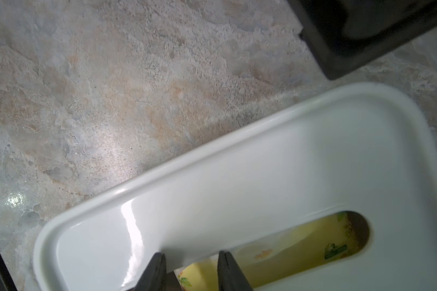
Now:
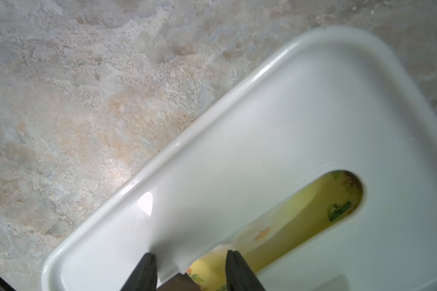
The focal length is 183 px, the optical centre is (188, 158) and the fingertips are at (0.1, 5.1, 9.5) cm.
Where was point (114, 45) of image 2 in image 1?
[201, 37]
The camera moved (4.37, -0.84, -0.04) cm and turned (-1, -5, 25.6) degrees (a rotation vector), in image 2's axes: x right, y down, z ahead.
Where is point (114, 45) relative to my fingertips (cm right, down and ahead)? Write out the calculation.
In image 1: (201, 37)
Lens distortion: small, but non-square pixels can throw off triangulation
Depth ≈ 15.2 cm
Right of the camera ≈ -6.2 cm
Down from the camera ≈ -8.7 cm
From the fingertips = (right, down, depth) - fingertips = (-6.2, -8.7, 15.2) - (0.1, 5.1, 9.5) = (-6.3, -13.8, 5.7) cm
If I closed now, would that point be between the fingertips? no
